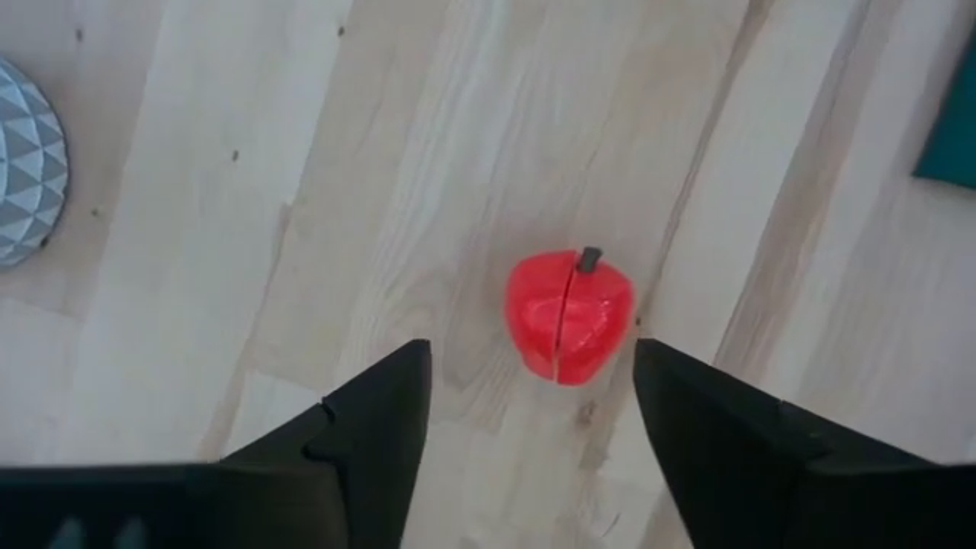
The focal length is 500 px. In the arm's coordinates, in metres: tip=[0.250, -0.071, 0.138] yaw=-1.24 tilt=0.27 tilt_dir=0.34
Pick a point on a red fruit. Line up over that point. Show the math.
Red fruit: pixel (568, 292)
Where the gripper would land: (517, 305)
Offset right in the picture ~ 0.021 m
Offset up in the picture ~ 0.006 m
Picture right, in the arm's axes = (cos(yaw), sin(yaw)) = (cos(-1.24), sin(-1.24)) = (0.325, -0.946)
Picture up, in the arm's axes = (-sin(yaw), cos(yaw)) = (0.946, 0.325)
Move = offset right * picture right + offset up * picture up = 0.021 * (0.325, -0.946) + 0.006 * (0.946, 0.325) = (0.013, -0.018) m
New position = tip + move = (0.250, -0.071) + (0.013, -0.018) = (0.263, -0.089) m
Length of the move = sqrt(0.013**2 + (-0.018)**2) = 0.022 m
Already lined up (within 0.02 m)? 0.022 >= 0.02, so no
